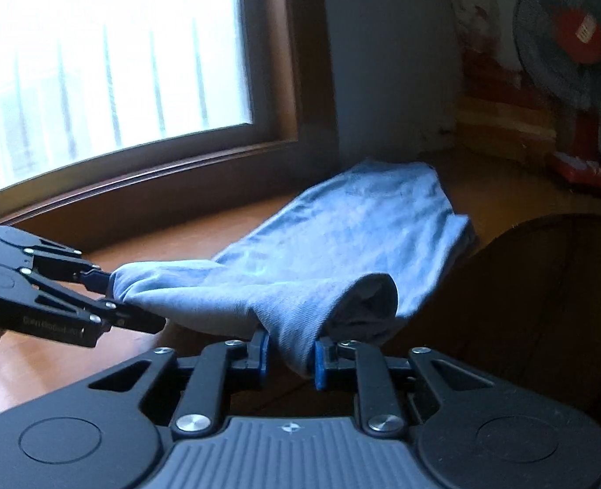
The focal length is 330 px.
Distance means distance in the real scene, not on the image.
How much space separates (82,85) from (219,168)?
1.121 feet

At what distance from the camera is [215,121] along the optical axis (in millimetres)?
693

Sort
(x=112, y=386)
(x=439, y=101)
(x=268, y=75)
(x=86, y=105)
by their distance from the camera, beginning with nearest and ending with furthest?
(x=112, y=386) < (x=86, y=105) < (x=268, y=75) < (x=439, y=101)

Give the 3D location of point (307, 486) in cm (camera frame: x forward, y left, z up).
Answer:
(4.4, -0.1, -4.0)

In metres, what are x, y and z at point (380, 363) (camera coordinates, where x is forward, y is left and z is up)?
(0.088, -0.023, -0.034)

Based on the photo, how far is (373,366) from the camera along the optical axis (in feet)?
0.285

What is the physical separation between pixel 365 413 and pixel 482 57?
139.3 cm

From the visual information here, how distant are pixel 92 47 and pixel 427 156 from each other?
3.314ft

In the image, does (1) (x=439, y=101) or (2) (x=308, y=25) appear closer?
(2) (x=308, y=25)

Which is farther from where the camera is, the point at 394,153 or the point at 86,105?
the point at 394,153

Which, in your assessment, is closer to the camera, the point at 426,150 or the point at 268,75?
the point at 268,75

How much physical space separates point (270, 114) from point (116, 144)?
361 mm

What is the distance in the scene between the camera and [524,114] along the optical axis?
0.898 meters

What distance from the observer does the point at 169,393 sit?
0.257 ft

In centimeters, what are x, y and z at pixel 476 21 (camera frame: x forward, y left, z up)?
(92.9, -68.5, 88.9)

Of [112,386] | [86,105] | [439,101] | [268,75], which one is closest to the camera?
[112,386]

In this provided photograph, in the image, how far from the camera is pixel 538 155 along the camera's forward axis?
88.8 centimetres

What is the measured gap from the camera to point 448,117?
1067 millimetres

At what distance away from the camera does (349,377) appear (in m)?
0.094

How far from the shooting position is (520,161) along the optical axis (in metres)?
0.944

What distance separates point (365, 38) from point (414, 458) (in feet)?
3.137

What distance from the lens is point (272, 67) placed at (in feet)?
2.317

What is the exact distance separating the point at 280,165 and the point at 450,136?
2.537 feet
